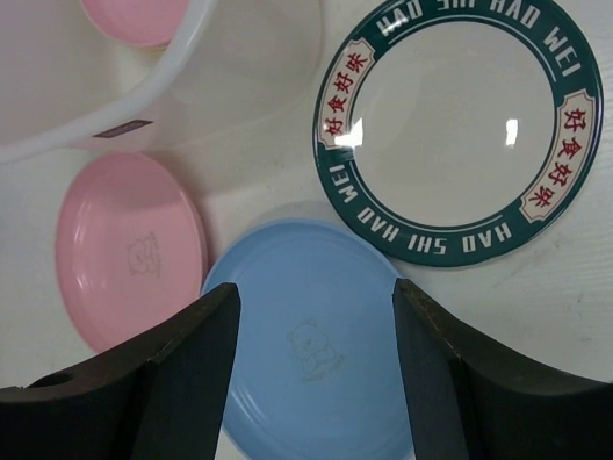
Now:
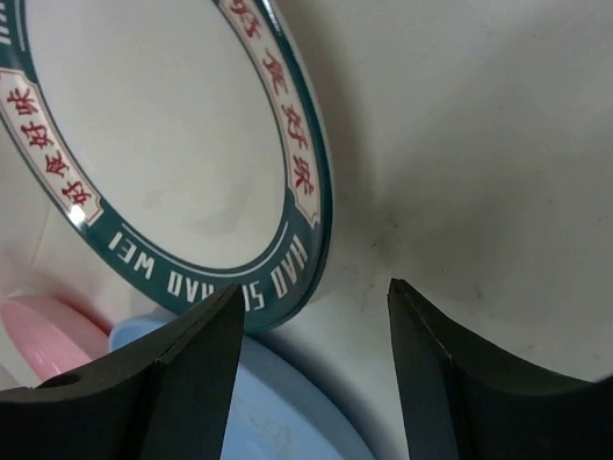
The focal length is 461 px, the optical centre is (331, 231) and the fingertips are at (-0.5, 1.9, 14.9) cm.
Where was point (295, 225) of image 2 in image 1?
[510, 218]
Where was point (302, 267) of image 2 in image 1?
[501, 240]
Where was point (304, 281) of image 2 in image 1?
[498, 249]
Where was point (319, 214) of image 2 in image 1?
[544, 217]
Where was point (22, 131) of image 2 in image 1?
[337, 75]
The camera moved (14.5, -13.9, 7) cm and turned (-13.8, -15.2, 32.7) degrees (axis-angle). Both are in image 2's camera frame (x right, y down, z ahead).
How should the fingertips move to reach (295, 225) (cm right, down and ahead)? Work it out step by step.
In image 1: (510, 218)
Lens distortion: small
With the camera's turn undone = (510, 218) rotated by (13.8, 15.2, -32.7) degrees = (602, -59)
Shift in x = 602 - 295 = 307 px
Pixels from centre = 602 - 331 = 271 px
Depth = (focal length × move right - pixels from centre × move ahead) / shift = (461 × 14.5 - 271 × 7) / 307 = (6684.5 - 1897) / 307 = 4787.5 / 307 = 15.6 cm
Right of the camera = (x - centre x) × depth / focal length = (295 - 331) × 15.6 / 461 = -1.2 cm
Down from the camera = (y - centre y) × depth / focal length = (225 - 231) × 15.6 / 461 = -0.2 cm
From the fingertips = (right, down, depth) - fingertips = (-1.2, -0.2, 15.6) - (-0.5, 1.9, 14.9) = (-0.7, -2.1, 0.7) cm
Between the fingers? no
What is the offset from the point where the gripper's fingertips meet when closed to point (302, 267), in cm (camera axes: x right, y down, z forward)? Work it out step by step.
In image 1: (501, 240)
Lens distortion: small
With the camera's turn undone = (501, 240) rotated by (13.8, 15.2, -32.7) degrees = (604, -28)
Shift in x = 604 - 302 = 302 px
Pixels from centre = 604 - 331 = 273 px
Depth = (focal length × move right - pixels from centre × move ahead) / shift = (461 × 14.5 - 273 × 7) / 302 = (6684.5 - 1911) / 302 = 4773.5 / 302 = 15.8 cm
Right of the camera = (x - centre x) × depth / focal length = (302 - 331) × 15.8 / 461 = -1.0 cm
Down from the camera = (y - centre y) × depth / focal length = (267 - 231) × 15.8 / 461 = 1.2 cm
From the fingertips = (right, down, depth) - fingertips = (-1.0, 1.2, 15.8) - (-0.5, 1.9, 14.9) = (-0.5, -0.7, 0.9) cm
Between the fingers? maybe
